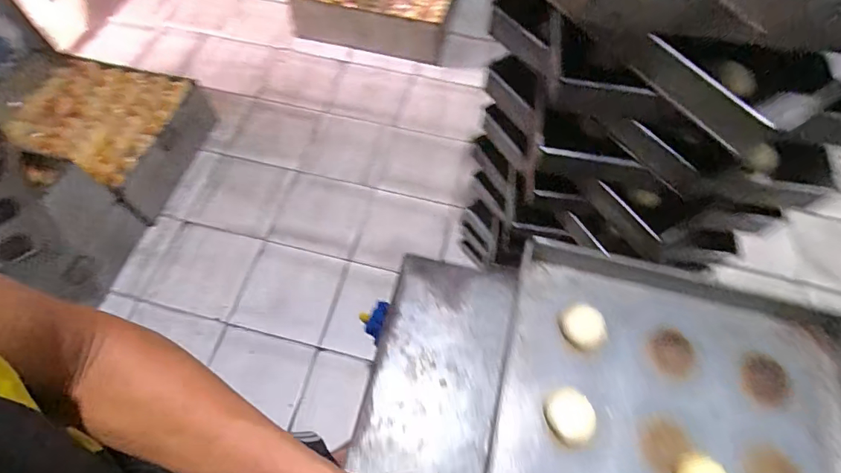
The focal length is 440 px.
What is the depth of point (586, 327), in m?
0.607
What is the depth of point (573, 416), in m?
0.565
